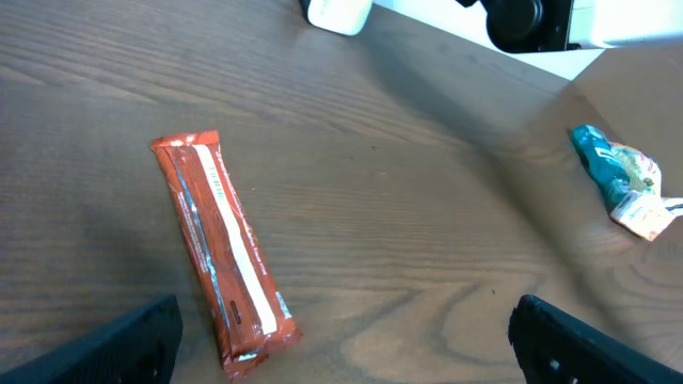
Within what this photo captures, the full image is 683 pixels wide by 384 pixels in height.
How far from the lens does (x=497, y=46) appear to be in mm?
291

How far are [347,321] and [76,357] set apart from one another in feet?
0.707

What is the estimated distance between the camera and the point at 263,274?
0.232m

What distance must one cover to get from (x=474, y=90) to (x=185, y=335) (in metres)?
0.589

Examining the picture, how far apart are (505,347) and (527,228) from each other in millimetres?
181

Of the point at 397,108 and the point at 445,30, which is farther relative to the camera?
the point at 445,30

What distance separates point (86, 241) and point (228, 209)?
8.5 centimetres

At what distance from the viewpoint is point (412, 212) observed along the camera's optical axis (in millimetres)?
358

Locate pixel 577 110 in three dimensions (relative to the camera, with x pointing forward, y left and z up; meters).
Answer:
(0.844, -0.576, 0.203)

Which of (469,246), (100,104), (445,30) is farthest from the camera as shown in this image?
(445,30)

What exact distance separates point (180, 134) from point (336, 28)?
305 mm

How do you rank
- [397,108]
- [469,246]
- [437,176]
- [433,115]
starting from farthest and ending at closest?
[433,115]
[397,108]
[437,176]
[469,246]

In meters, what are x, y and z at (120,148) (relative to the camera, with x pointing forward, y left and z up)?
(0.250, 0.162, 0.032)

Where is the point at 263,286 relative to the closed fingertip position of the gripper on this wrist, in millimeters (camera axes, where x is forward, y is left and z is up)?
(132, 52, -28)

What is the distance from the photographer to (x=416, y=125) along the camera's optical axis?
1.501ft

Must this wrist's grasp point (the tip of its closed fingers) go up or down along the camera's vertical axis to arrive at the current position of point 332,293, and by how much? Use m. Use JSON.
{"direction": "down", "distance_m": 0.044}

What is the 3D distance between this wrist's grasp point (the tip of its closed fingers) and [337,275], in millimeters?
185

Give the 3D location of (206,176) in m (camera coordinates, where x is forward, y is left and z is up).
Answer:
(0.250, 0.099, 0.012)

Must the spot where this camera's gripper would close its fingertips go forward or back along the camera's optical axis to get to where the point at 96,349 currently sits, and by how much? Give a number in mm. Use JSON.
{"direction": "back", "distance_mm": 30}

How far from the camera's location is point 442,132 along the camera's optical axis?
47.7 centimetres

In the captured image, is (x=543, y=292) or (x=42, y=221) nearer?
(x=42, y=221)

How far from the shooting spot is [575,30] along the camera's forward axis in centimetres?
25.5

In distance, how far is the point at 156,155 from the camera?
26.0cm

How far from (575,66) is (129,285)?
1.118m

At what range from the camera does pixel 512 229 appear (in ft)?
1.395

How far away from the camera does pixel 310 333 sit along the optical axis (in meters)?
0.241
